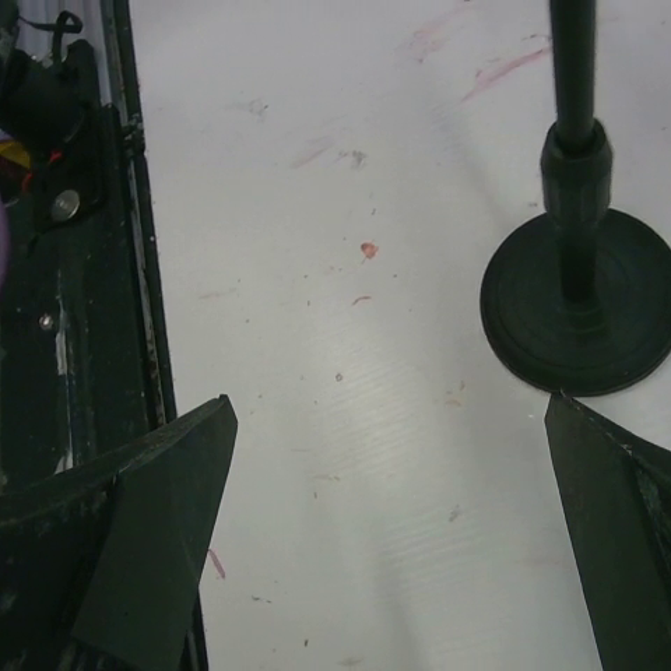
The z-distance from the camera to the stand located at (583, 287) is 10.9 in.
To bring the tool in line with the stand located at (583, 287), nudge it right.
